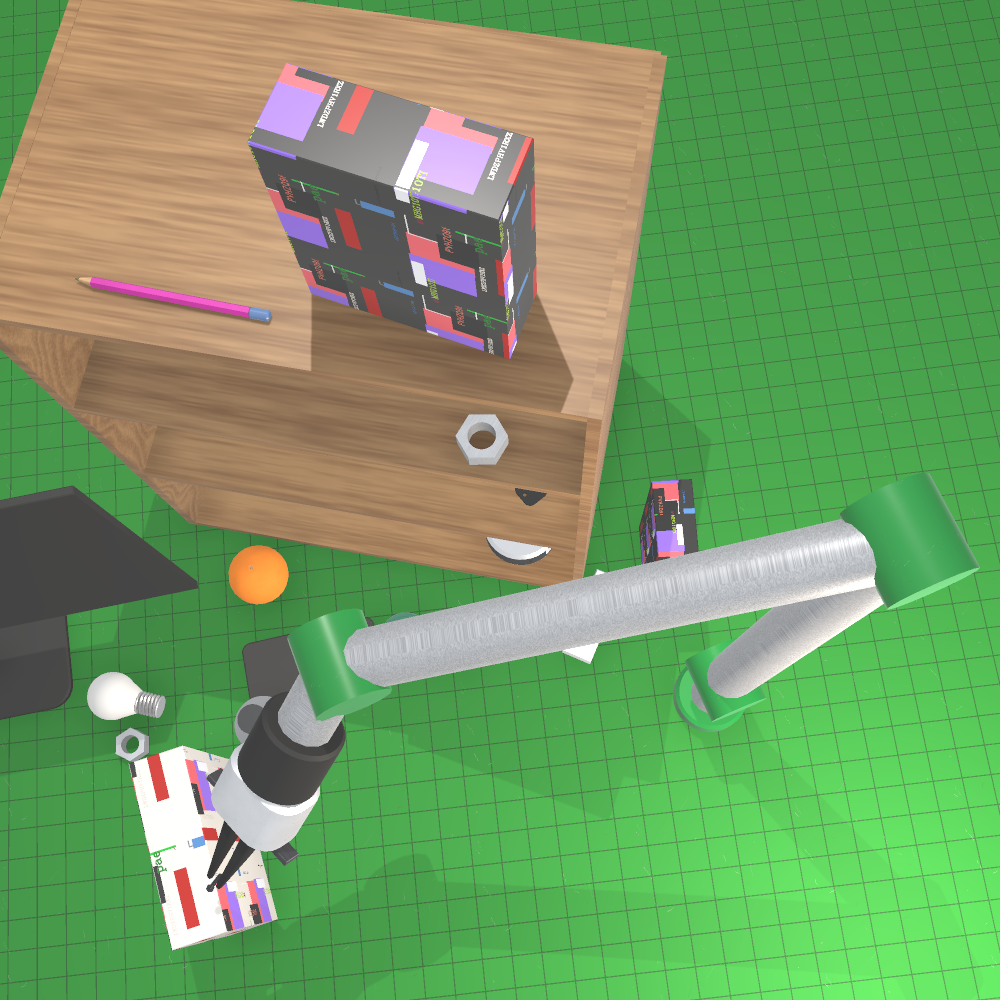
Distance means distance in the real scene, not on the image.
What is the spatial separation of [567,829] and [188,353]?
0.714 metres

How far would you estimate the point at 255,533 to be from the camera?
1412mm

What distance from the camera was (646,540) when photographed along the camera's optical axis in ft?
4.332

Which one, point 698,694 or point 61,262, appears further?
point 698,694

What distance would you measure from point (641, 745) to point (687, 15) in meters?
0.969

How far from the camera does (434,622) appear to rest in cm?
85.9

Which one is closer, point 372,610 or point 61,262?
point 61,262

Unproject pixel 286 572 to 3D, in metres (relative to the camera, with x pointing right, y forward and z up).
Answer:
(-0.245, 1.368, -0.083)

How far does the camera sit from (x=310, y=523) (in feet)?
4.630

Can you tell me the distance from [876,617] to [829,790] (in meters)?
0.204

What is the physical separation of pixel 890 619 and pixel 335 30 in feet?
2.879

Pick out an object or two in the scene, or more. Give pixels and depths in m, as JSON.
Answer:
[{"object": "box", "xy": [190, 850], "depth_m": 1.115}]

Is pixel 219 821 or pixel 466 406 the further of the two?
pixel 219 821

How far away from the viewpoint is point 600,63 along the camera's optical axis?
910 mm

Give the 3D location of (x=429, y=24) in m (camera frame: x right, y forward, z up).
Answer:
(-0.055, 0.926, 0.369)

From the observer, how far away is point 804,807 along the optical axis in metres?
1.308

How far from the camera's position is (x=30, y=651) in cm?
138.1

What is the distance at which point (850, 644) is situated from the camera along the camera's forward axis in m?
1.356
